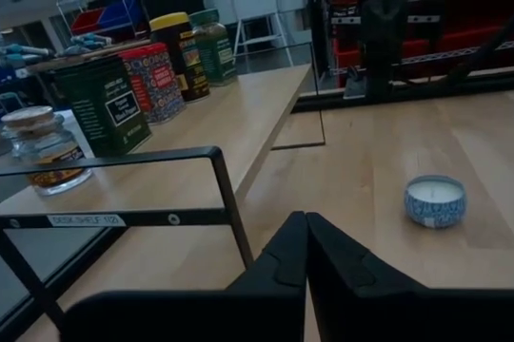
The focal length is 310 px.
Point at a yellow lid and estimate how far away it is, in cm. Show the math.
Location: (172, 19)
Opposite edges: (151, 25), (187, 15)
Size in the image = √((187 − 151)² + (25 − 15)²) = 37 px
Real size ≈ 4.5 cm
Distance = focal length × real size ÷ size in the image = 310 × 4.5 ÷ 37 = 37.7 cm
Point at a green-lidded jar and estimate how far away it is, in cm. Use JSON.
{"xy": [214, 47], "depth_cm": 45.3}
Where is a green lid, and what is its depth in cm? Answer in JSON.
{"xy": [206, 17], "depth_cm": 44.3}
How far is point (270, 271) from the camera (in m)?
0.065
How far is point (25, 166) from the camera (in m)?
0.217
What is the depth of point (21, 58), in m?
3.101
